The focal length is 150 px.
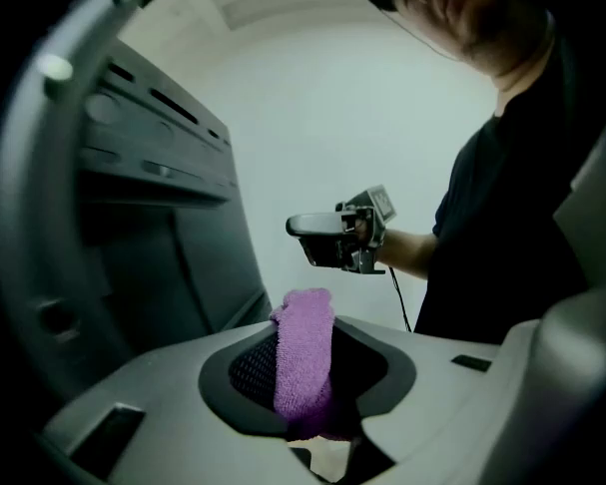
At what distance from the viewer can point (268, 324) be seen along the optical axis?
89mm

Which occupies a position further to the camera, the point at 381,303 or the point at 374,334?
the point at 381,303

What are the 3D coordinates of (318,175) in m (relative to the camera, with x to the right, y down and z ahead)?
(0.066, -0.281, 0.596)

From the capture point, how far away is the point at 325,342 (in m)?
0.082

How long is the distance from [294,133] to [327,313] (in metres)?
0.705

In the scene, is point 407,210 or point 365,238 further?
point 407,210

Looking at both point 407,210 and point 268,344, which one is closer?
point 268,344

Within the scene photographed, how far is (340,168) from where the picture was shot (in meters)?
0.587

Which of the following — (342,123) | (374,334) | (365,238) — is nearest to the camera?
(374,334)

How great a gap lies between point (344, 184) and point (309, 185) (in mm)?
146

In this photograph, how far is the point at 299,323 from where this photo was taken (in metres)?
0.086

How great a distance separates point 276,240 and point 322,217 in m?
0.450

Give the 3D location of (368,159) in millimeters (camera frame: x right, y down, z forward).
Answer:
(283, -361, 575)

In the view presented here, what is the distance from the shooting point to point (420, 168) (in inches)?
22.30

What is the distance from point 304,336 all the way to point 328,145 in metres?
0.689

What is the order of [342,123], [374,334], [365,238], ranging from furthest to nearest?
[342,123] > [365,238] > [374,334]

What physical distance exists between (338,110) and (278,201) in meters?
0.502

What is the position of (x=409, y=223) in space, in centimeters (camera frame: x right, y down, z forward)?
(49.3, -9.3, 61.0)

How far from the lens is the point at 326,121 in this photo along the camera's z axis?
554 mm

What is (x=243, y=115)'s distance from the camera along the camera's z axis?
559mm

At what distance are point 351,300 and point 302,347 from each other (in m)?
0.661

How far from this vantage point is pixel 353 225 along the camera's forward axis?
22.5cm

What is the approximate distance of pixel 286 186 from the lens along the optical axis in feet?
1.990
